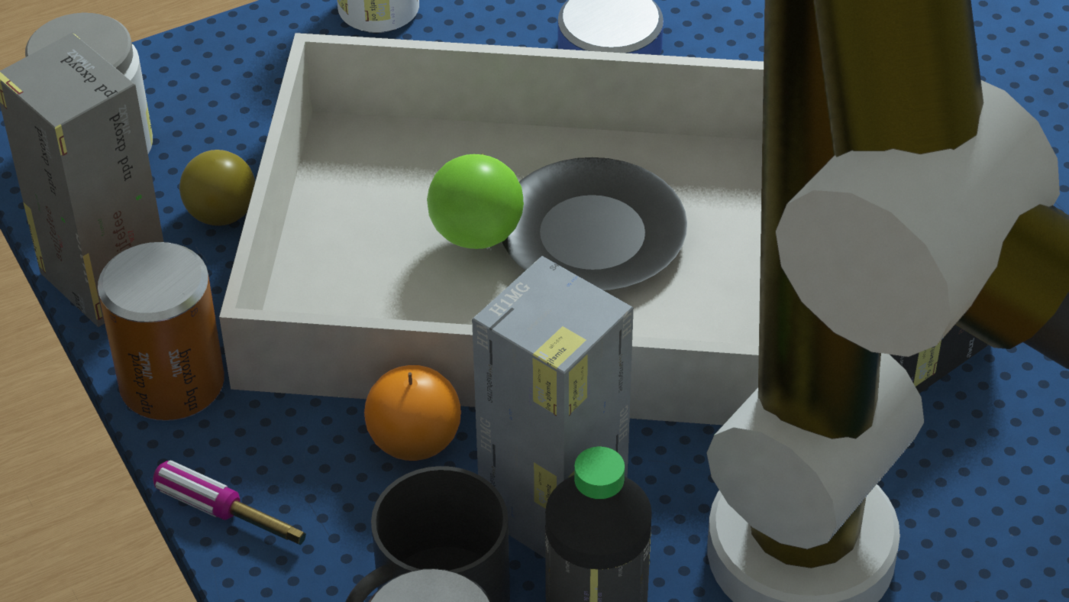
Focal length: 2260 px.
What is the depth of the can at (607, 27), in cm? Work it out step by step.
Real size ≈ 8.4 cm
Edges: (558, 27), (663, 27)
Size in pixels = 663 - 558 = 105 px
Depth = focal length * real size / size in pixels = 2260 * 8.4 / 105 = 180.8 cm
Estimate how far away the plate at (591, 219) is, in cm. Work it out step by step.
Real size ≈ 12.6 cm
Edges: (523, 202), (682, 243)
Size in pixels = sqrt((682 - 523)^2 + (243 - 202)^2) = 164 px
Depth = focal length * real size / size in pixels = 2260 * 12.6 / 164 = 173.6 cm
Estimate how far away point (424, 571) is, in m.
1.35
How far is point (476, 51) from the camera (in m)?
1.73
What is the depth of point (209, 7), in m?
3.28
